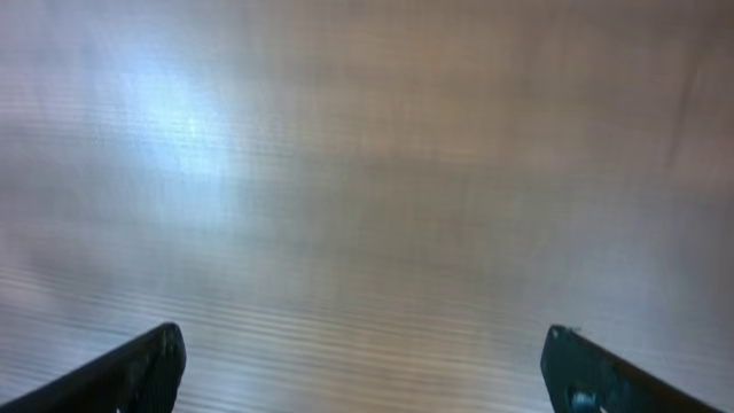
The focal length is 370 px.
Operator: is the camera less than 50cm away from the spot at pixel (633, 314)
Reply YES or NO.
Robot: YES
Operator: Would you say the spot at pixel (184, 84) lies more than 22cm from where the camera is? Reply YES or NO.
Robot: YES
Operator: Can you tell how far the spot at pixel (318, 365) is from the camera, in cm?
Robot: 28cm
Operator: How far is the spot at pixel (412, 22) from me, looking through this camera, in cm?
Robot: 26cm
Operator: depth from camera for the spot at pixel (454, 153)
Report lengths in cm.
Robot: 26cm
Operator: What's the depth of the spot at pixel (104, 185) in this frame, in cm?
Robot: 29cm
Operator: how far away is the spot at pixel (102, 130) from the camera in this shot
Report lengths in cm.
Robot: 29cm
